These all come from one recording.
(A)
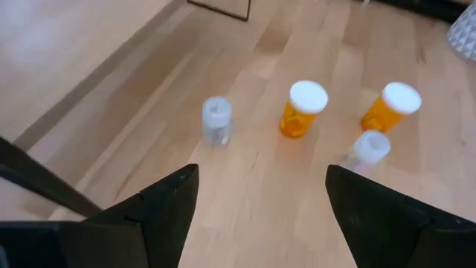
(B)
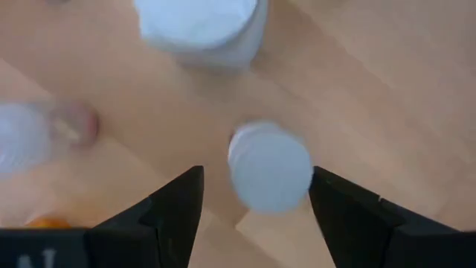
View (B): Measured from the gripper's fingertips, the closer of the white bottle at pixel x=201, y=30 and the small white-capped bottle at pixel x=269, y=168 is the small white-capped bottle.
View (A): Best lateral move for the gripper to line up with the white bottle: right.
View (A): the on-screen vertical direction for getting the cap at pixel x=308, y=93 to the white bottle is down
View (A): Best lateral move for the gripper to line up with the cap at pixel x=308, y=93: right.
